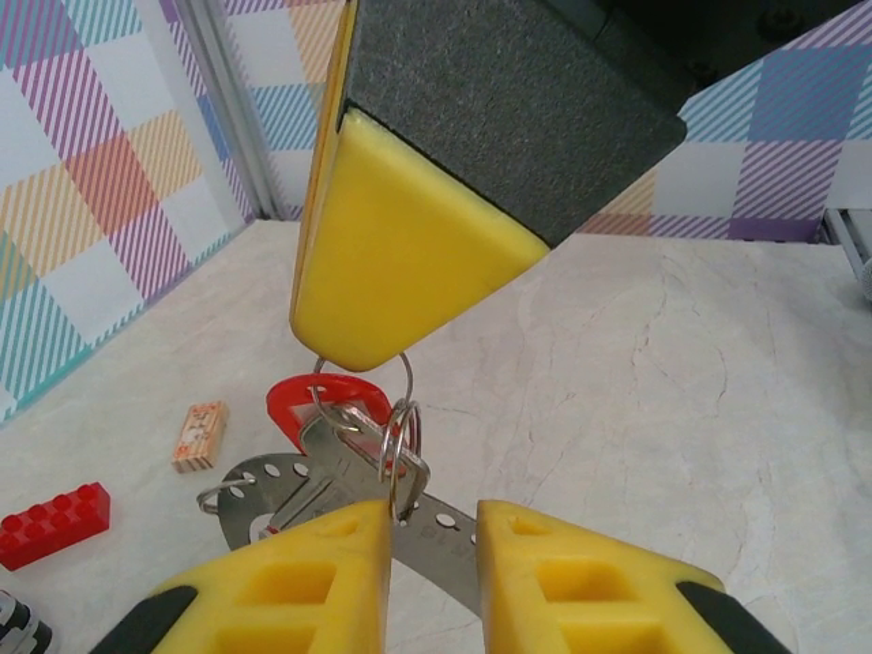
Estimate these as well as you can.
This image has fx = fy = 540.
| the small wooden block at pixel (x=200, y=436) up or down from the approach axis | down |
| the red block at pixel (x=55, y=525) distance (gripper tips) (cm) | 38.3 |
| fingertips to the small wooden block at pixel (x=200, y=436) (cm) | 37.3 |
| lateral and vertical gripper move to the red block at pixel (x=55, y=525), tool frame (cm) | left: 25.5, then down: 20.6 |
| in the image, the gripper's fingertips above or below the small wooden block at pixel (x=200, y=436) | below |
